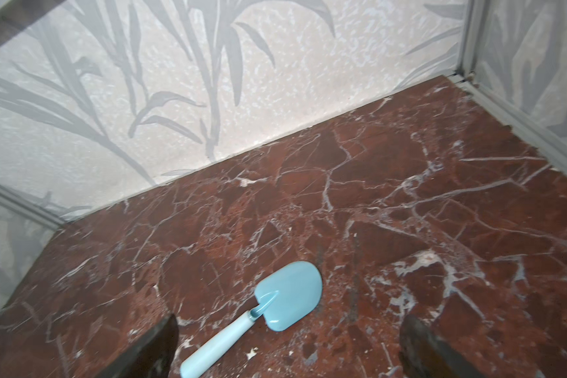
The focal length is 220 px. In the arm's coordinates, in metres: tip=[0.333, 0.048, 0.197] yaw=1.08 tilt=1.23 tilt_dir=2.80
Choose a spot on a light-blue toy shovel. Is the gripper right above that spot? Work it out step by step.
Light-blue toy shovel: at (288, 292)
Spot straight below the gripper: (355, 373)
Error right in the image ≈ -0.063 m
Error up in the image ≈ 0.080 m
Image right, in the arm's axes = (cos(yaw), sin(yaw)) = (cos(1.08), sin(1.08)) = (0.471, 0.882)
Image up, in the arm's axes = (-sin(yaw), cos(yaw)) = (-0.882, 0.471)
Move = error right × image right + error up × image up = -0.063 × (0.471, 0.882) + 0.080 × (-0.882, 0.471) = (-0.100, -0.018) m
Target = tip + move = (0.333, 0.048) + (-0.100, -0.018) = (0.233, 0.030) m
Length of the move = √((-0.100)² + (-0.018)²) = 0.102 m
Lined up (within 0.02 m)? 0.102 ≥ 0.02, so no
